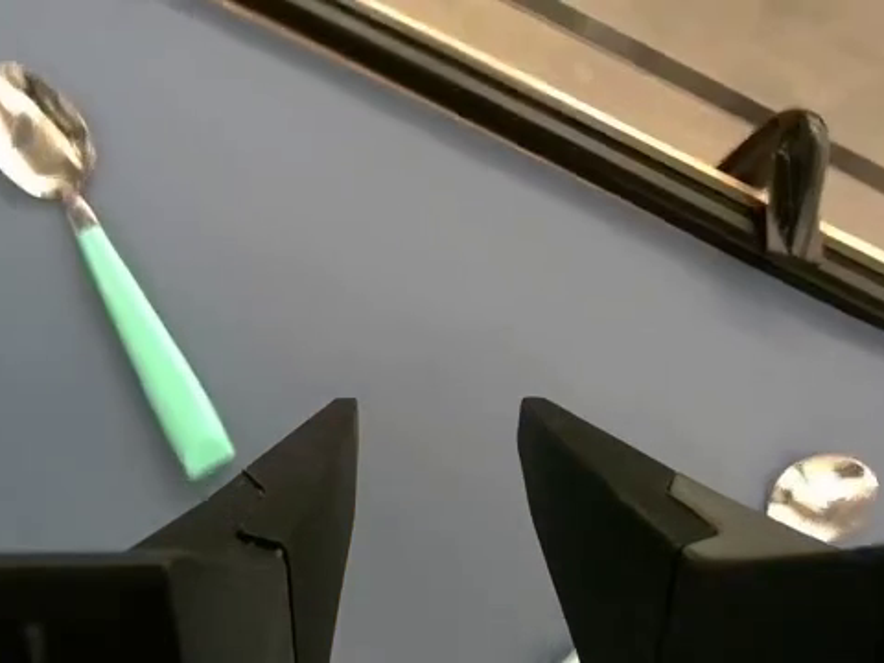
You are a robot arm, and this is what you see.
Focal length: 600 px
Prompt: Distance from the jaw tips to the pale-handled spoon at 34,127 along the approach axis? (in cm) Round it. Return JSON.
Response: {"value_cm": 17}

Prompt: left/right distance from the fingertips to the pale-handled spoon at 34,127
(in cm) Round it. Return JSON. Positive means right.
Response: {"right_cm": -16}

